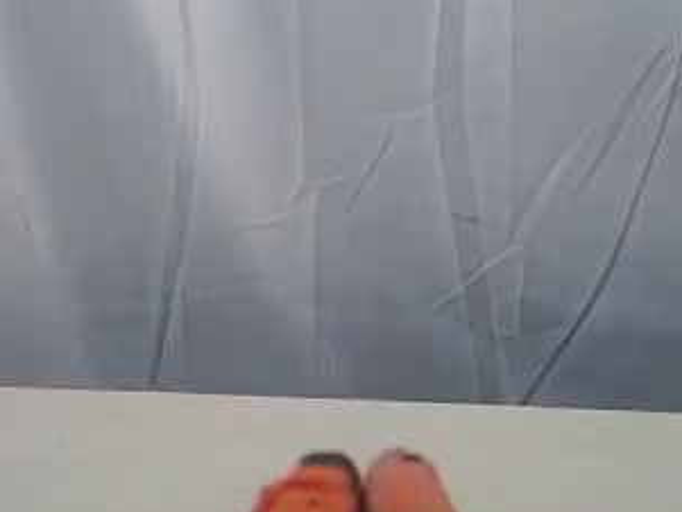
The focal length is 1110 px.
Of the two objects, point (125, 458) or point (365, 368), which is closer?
point (125, 458)

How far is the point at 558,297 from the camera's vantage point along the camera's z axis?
838 mm

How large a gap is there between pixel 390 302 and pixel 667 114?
0.795 feet

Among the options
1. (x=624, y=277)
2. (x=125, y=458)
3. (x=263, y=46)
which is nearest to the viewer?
(x=125, y=458)

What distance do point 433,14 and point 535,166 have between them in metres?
0.13

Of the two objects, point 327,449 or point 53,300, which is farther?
point 53,300

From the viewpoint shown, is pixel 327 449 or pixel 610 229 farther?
pixel 610 229

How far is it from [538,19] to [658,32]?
0.08 meters

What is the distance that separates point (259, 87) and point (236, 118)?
0.092 feet

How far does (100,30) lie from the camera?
2.529 ft

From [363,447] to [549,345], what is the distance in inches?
9.99

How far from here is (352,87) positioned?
2.585 ft

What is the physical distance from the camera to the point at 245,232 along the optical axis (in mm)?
818

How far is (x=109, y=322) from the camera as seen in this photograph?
830 mm

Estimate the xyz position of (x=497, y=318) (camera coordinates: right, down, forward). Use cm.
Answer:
(11.9, 4.7, 84.4)

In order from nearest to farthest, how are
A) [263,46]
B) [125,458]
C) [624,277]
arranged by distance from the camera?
1. [125,458]
2. [263,46]
3. [624,277]

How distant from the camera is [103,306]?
2.710ft

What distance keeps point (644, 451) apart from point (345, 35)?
342mm

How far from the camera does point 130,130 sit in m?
0.79

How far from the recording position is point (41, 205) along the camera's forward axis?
0.80 meters

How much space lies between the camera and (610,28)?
0.77m

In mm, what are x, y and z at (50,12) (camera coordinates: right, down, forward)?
(-199, -167, 766)

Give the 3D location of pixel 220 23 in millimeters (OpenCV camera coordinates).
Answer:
(-83, -161, 771)
